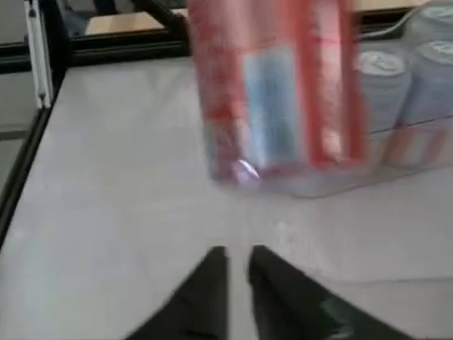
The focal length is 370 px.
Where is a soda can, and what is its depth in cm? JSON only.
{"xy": [385, 74], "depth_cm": 32.0}
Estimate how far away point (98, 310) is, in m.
0.336
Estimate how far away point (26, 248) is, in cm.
38.8
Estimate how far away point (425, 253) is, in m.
0.349
